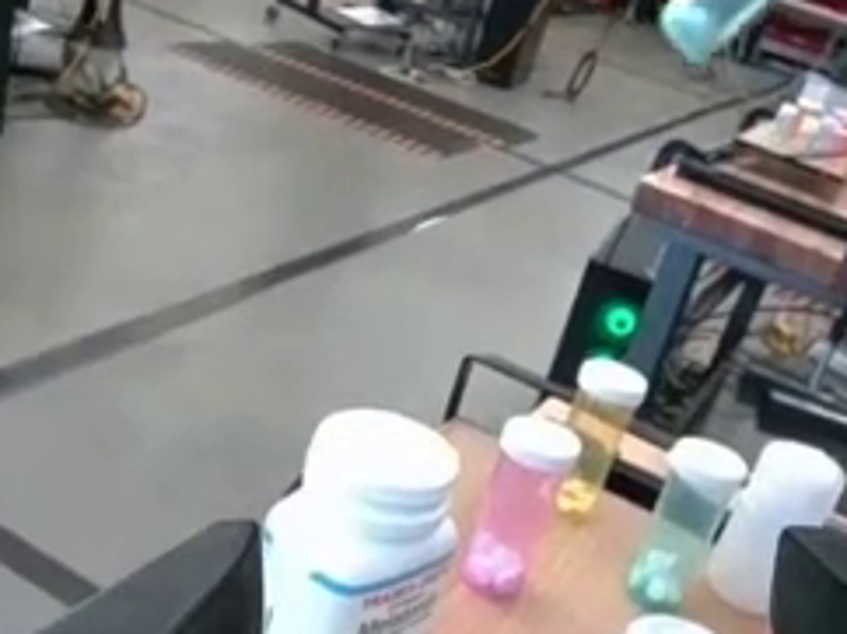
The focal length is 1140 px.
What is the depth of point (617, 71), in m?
6.30
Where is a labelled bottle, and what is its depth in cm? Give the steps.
Pixel: (537, 464)
Endpoints: (490, 593), (548, 420)
Span in the image = sqrt((548 - 490)^2 + (593 - 420)^2) = 182 px
Real span: about 6.6 cm
Distance = focal length * real span / span in the image = 1140 * 6.6 / 182 = 41.3 cm
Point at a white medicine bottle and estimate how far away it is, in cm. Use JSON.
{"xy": [355, 537], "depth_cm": 29.5}
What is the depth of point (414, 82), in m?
5.43
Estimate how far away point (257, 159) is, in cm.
400.1
